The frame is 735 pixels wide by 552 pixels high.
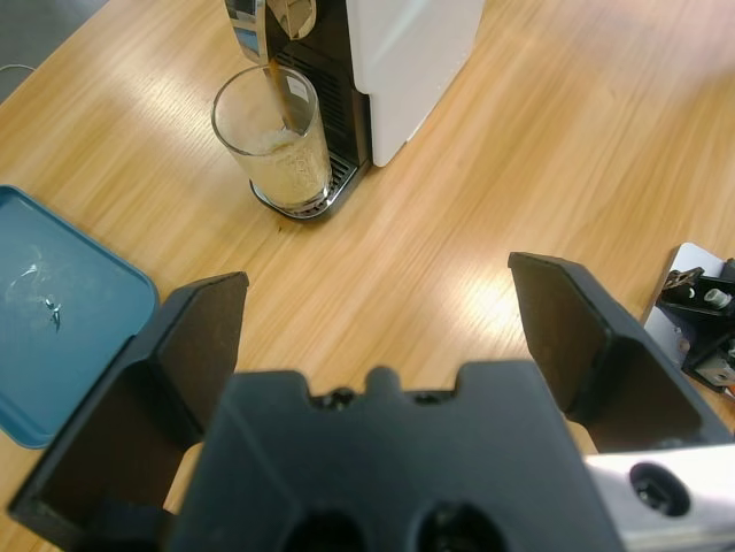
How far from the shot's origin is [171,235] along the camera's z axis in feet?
1.06

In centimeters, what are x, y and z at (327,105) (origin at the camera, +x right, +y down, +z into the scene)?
(-3.6, -14.7, 26.0)

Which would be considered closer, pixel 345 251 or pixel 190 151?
pixel 345 251

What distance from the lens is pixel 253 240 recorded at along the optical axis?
1.055ft

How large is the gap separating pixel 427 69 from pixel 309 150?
0.14 m

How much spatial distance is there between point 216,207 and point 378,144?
16.7 centimetres

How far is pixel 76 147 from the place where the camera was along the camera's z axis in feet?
1.14

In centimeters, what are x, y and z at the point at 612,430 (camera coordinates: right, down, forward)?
(5.4, 3.0, 7.8)

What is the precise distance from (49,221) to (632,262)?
0.56m

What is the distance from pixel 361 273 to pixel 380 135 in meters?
0.12

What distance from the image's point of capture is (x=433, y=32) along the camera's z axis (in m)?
0.26

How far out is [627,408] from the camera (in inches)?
2.89

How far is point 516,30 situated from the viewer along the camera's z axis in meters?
0.38

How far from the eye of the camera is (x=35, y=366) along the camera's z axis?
29.3 centimetres

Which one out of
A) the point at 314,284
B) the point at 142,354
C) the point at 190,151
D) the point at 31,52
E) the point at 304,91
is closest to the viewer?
the point at 142,354

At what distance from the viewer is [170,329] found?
7.9cm

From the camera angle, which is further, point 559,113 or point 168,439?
point 559,113

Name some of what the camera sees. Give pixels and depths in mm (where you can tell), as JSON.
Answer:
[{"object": "coffee", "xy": [281, 173], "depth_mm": 239}, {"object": "clear glass", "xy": [277, 138]}]
